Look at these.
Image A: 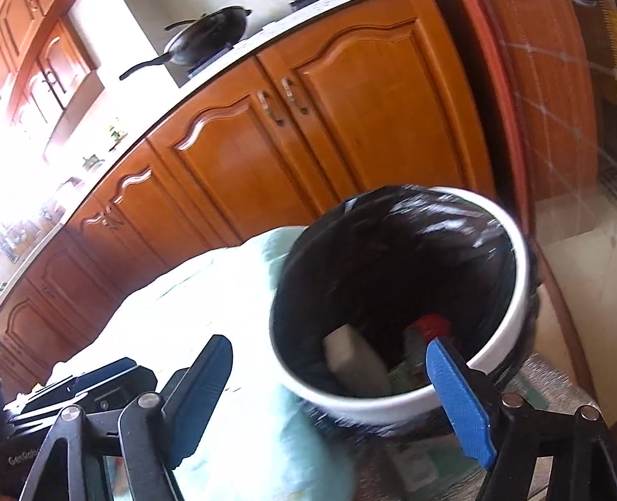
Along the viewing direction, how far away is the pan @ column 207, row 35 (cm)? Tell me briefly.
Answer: Roughly 76.2 centimetres.
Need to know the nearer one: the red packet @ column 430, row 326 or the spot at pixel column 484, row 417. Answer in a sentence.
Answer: The spot at pixel column 484, row 417 is in front.
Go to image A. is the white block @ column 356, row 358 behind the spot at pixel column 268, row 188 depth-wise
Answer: No
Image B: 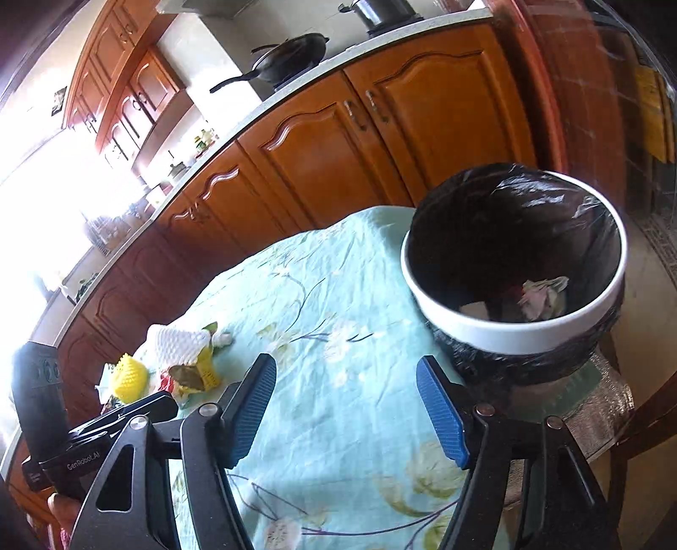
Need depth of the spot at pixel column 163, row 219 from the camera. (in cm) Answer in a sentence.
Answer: It's about 118.8 centimetres away.
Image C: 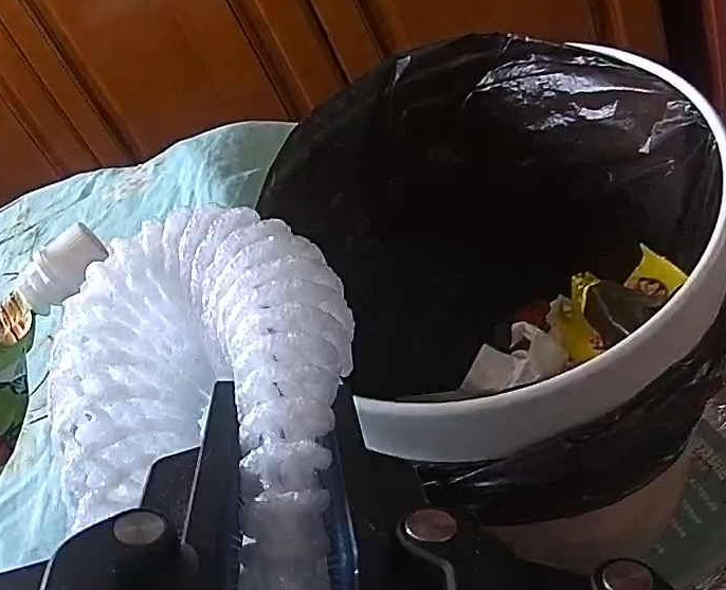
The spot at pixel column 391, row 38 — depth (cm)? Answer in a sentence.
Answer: The camera is 81.8 centimetres from the spot at pixel column 391, row 38.
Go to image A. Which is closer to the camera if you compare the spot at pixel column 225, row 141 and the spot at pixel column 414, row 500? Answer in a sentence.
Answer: It looks like the spot at pixel column 414, row 500 is nearer.
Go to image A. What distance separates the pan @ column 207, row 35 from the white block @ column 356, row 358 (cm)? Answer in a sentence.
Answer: That's roughly 101.7 centimetres.
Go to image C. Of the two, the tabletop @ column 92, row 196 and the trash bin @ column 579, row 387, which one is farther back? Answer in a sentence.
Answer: The tabletop is the more distant one.
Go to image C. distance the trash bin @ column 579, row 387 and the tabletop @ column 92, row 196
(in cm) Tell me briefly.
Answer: Around 38.6 centimetres, point to point.
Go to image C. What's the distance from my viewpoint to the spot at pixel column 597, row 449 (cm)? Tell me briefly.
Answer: Approximately 18.5 centimetres.
